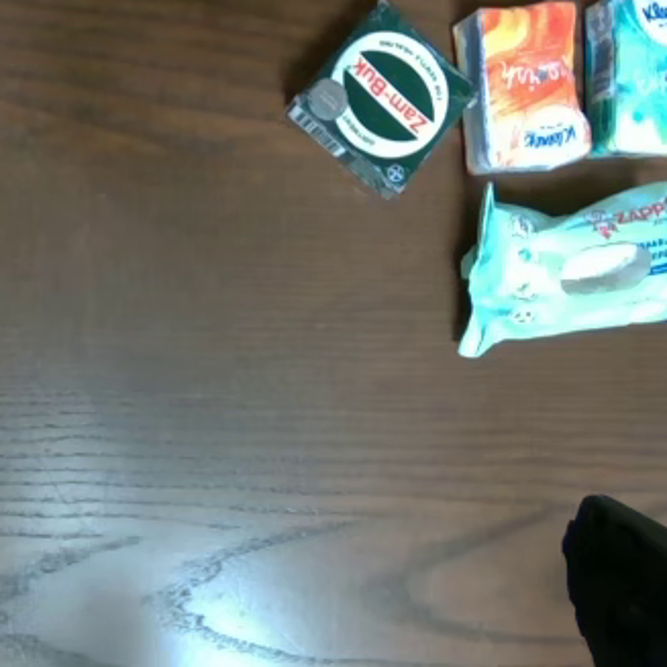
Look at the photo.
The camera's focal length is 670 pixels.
If I'm looking through this camera, how far away is the green ointment box? Answer in metres.
Approximately 0.295 meters.
Do you know how wide the green ointment box is? Answer in metres.
About 0.061 meters across.
